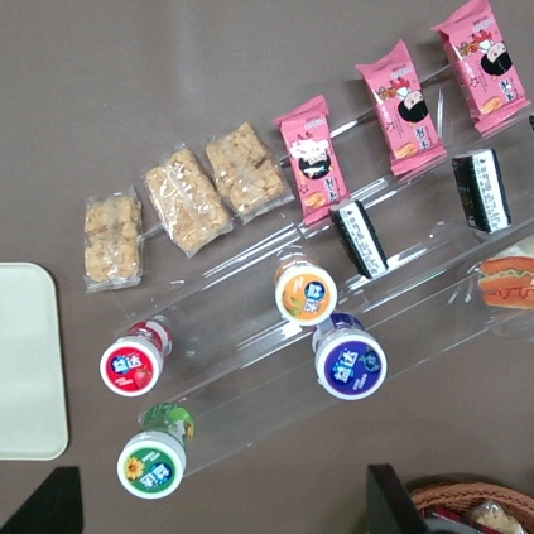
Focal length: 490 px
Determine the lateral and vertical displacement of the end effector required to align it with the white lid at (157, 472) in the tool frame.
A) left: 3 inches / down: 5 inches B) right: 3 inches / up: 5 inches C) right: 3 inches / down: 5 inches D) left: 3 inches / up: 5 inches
A) left: 3 inches / down: 5 inches
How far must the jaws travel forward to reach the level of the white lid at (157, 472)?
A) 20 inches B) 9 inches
B) 9 inches
